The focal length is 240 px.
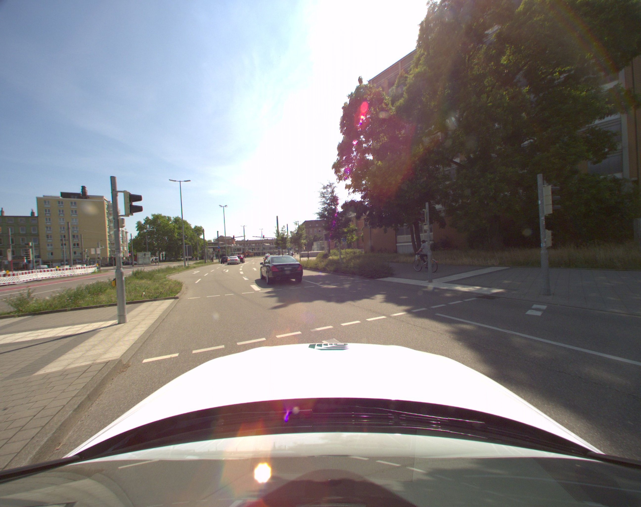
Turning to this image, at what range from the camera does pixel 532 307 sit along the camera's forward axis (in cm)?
577

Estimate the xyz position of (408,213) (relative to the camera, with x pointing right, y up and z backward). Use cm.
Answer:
(613, 282, -1763)

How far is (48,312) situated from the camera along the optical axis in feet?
24.3

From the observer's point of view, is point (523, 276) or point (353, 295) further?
point (523, 276)

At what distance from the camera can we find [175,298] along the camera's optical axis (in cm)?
891

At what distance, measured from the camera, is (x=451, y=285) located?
9.40 m

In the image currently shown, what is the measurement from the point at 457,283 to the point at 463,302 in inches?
138

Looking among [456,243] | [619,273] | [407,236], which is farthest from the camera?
[407,236]

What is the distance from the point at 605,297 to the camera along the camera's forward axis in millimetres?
6186

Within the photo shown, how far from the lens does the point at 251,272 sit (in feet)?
72.9

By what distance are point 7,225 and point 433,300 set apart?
118 m

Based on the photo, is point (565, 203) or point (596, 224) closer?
point (565, 203)

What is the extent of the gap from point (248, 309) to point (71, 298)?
6502 millimetres

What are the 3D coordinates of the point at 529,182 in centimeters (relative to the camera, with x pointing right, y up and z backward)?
(1189, 402, -1397)

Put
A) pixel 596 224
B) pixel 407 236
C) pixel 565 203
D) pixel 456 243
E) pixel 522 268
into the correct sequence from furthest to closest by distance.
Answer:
pixel 407 236
pixel 456 243
pixel 596 224
pixel 565 203
pixel 522 268

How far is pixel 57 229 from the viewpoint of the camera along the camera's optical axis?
253ft

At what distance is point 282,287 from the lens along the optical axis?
11.2m

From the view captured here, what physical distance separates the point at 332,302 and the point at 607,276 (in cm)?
980

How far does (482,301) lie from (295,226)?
80.6ft

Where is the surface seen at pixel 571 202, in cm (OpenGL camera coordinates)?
(1355, 267, -1318)

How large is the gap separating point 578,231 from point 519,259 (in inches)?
318

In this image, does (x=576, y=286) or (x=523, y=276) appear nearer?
(x=576, y=286)

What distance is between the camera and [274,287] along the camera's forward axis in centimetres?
1132
